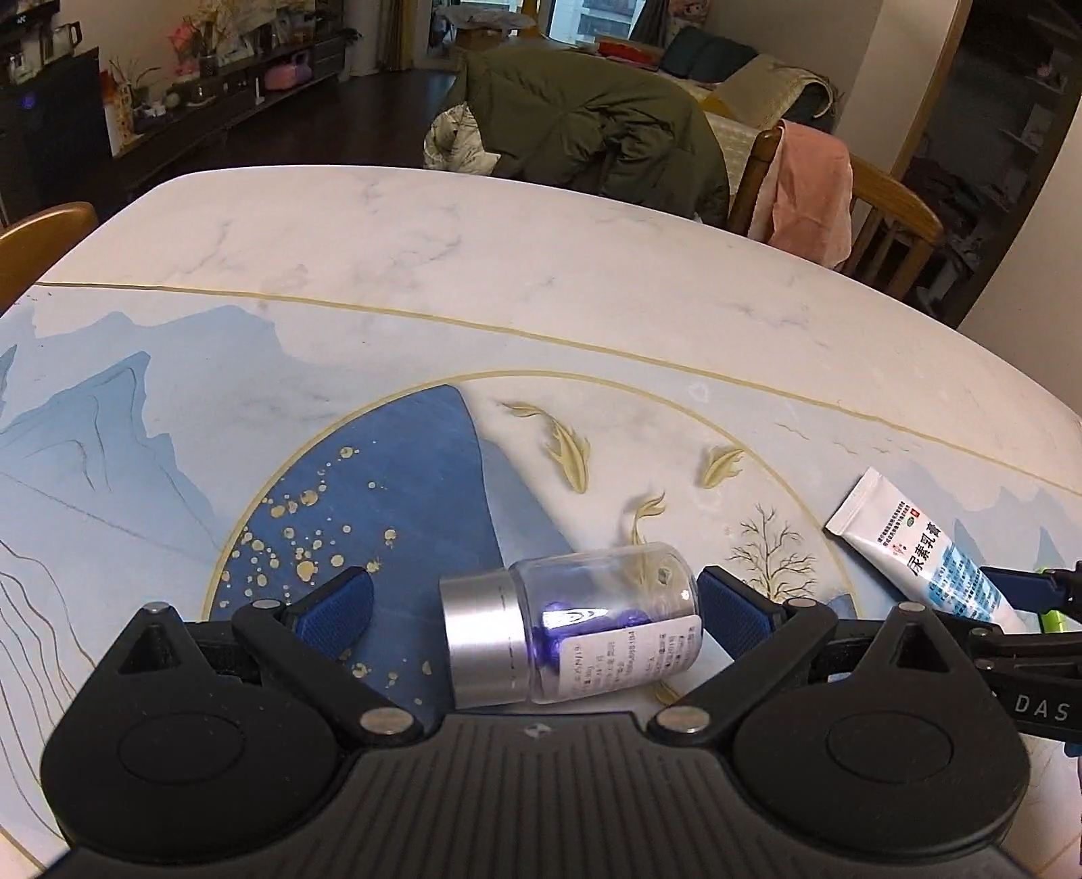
Which is nearer to us in this shot, the green jacket or the white cream tube? Use a full sentence.
In this photo, of the green jacket and the white cream tube, the one closer to the camera is the white cream tube.
How wide is the silver cap at [482, 618], so I know how far to open the claw in cm? Tell me briefly.
For the silver cap at [482, 618], the width is 1.9 cm.
Please tell me the depth of the silver cap at [482, 618] as seen from the camera. Measure in cm. Use a full sentence.
The silver cap at [482, 618] is at a depth of 12.1 cm.
Say how far the silver cap at [482, 618] is from the white cream tube at [877, 520]. Measure in cm. Use a full sentence.
A straight line from the silver cap at [482, 618] to the white cream tube at [877, 520] would be 18.4 cm long.
